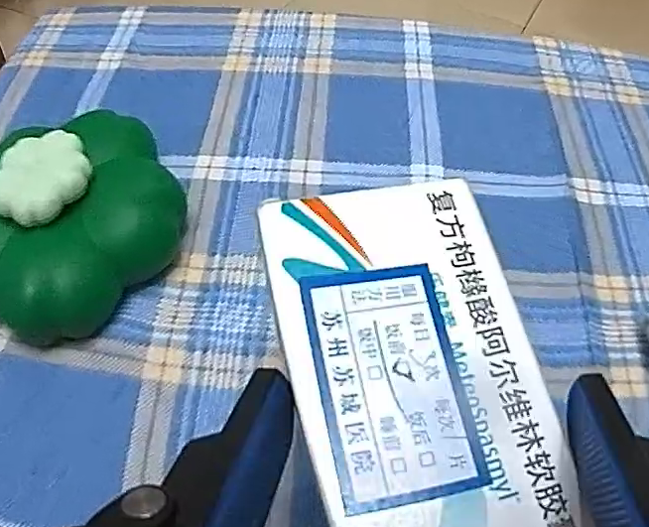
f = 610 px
Q: Along the viewing direction, how far away is the box at (414, 395)? Report lengths in metres.
A: 0.113 meters.
Q: I want to know how far the spot at pixel (449, 462) is from the camera. Report lengths in metres.
A: 0.107 meters.
Q: Tell me the distance from the camera to the spot at pixel (516, 120). Report lengths in metres.
A: 0.255 meters.
Q: Give me the depth of the spot at pixel (347, 100). Report lengths in metres.
A: 0.262 meters.
Q: From the camera, how far is the spot at pixel (535, 187)? Report lengths in metres.
A: 0.232 meters.
Q: What is the Euclidean distance between the spot at pixel (535, 187) and the spot at pixel (449, 462)? Report lengths in metres.
A: 0.155 meters.
